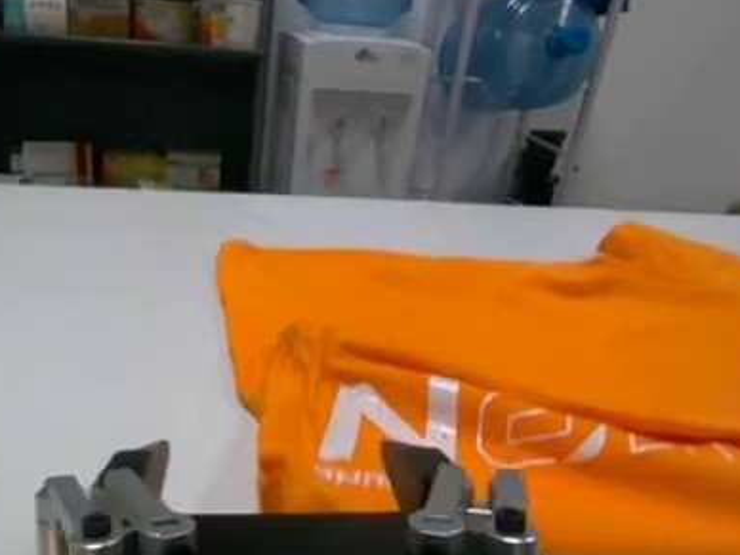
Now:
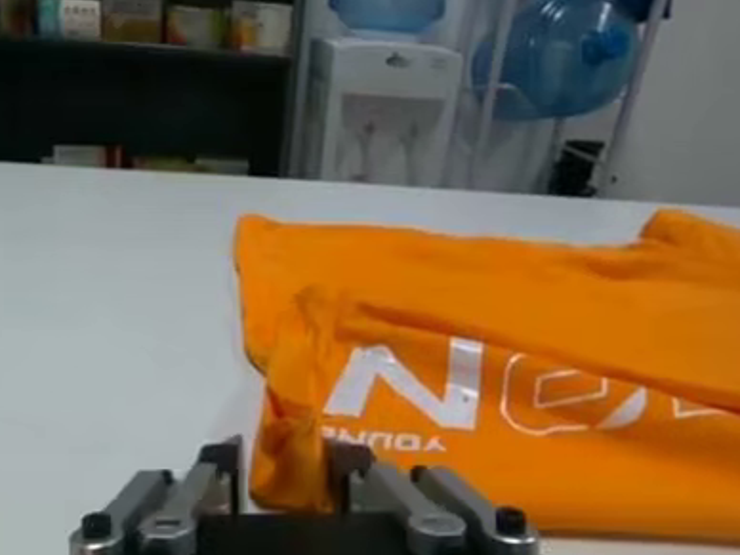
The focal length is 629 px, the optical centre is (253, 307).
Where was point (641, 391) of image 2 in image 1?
[601, 428]
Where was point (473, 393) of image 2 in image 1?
[451, 431]
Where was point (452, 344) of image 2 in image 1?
[431, 382]
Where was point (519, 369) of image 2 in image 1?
[493, 407]
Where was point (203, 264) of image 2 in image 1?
[186, 294]
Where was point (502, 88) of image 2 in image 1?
[469, 81]
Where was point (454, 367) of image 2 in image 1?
[433, 405]
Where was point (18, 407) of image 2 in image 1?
[20, 460]
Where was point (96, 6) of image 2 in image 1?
[62, 0]
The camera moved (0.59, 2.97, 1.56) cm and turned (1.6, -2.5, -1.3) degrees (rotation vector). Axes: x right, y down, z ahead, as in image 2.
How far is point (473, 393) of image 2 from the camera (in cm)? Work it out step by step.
Match in image 1: (451, 431)
Lens distortion: small
Corrected for the turn = (451, 431) rotated by (-1.6, 2.5, 1.3) degrees = (480, 456)
Parallax in y = 456 - 393 = 63 px
Pixels from centre = 456 - 307 = 149 px
Depth = (focal length * move down - pixels from centre * move ahead) / parallax = (629 * 2.97 - 149 * 1.56) / 63 = (1868.13 - 232.44) / 63 = 1635.69 / 63 = 26.0 cm
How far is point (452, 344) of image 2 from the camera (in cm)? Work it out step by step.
Match in image 1: (431, 382)
Lens distortion: small
Corrected for the turn = (431, 382) rotated by (-1.6, 2.5, 1.3) degrees = (460, 405)
Parallax in y = 405 - 344 = 61 px
Pixels from centre = 405 - 307 = 98 px
Depth = (focal length * move down - pixels from centre * move ahead) / parallax = (629 * 2.97 - 98 * 1.56) / 61 = (1868.13 - 152.88) / 61 = 1715.25 / 61 = 28.1 cm
